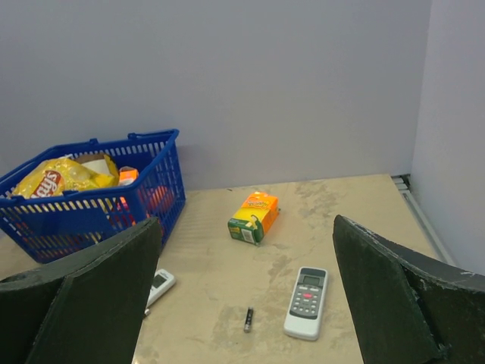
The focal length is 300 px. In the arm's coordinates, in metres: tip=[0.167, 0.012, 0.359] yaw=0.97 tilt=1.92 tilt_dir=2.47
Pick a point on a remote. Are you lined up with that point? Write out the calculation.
Remote: at (305, 310)
Spot straight below the gripper: below the image
Offset right in the image ≈ 0.031 m
Offset up in the image ≈ 0.193 m
Image right, in the arm's axes = (cos(yaw), sin(yaw)) = (cos(0.97), sin(0.97)) = (0.565, 0.825)
Image up, in the arm's axes = (-sin(yaw), cos(yaw)) = (-0.825, 0.565)
Move = offset right × image right + offset up × image up = 0.031 × (0.565, 0.825) + 0.193 × (-0.825, 0.565) = (-0.142, 0.135) m
Goal = tip + move = (0.167, 0.012) + (-0.142, 0.135) = (0.025, 0.147) m
Length of the move = √((-0.142)² + 0.135²) = 0.196 m
Lined up (within 0.02 m)? 0.196 ≥ 0.02, so no
